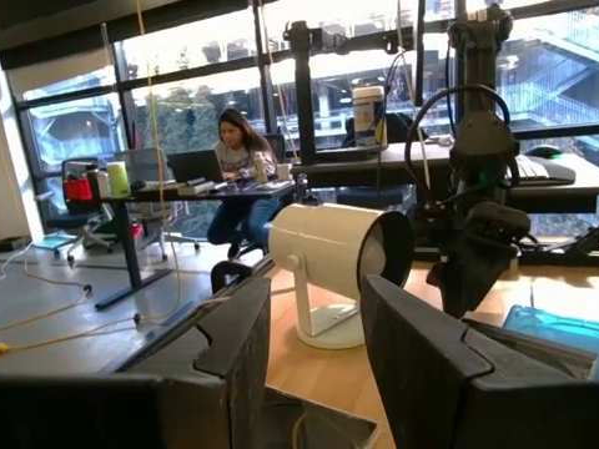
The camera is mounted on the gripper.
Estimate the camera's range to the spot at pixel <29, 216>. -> It's roughly 4.20 m from the lens.
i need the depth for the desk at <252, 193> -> 2.08 m from the camera.
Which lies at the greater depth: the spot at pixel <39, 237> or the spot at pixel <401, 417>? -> Probably the spot at pixel <39, 237>.
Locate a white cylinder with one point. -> <336, 268>
